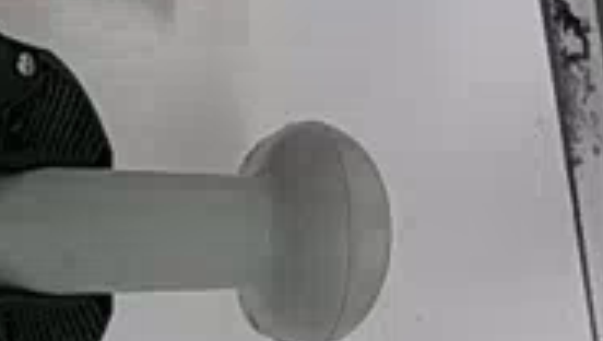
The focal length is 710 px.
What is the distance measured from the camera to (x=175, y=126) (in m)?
0.317

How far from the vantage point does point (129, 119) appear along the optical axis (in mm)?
302

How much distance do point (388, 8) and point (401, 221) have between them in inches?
5.23

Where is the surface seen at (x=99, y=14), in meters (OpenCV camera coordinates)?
(-0.082, -0.063, 0.301)

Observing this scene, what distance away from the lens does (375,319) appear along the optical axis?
0.386 metres

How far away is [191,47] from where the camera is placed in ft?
1.090

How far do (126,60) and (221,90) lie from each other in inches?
1.94

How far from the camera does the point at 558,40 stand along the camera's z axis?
8.007 feet

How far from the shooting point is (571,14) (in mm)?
2551

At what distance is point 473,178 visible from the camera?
48.1cm

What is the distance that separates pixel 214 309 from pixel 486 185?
0.819 feet

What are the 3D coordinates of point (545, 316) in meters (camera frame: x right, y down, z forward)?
(0.183, 0.110, 0.519)

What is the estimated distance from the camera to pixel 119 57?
30.4 cm

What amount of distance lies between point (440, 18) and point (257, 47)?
176mm

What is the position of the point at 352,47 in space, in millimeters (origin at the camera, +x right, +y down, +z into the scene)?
(30, -70, 414)

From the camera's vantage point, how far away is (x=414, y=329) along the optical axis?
0.409 metres
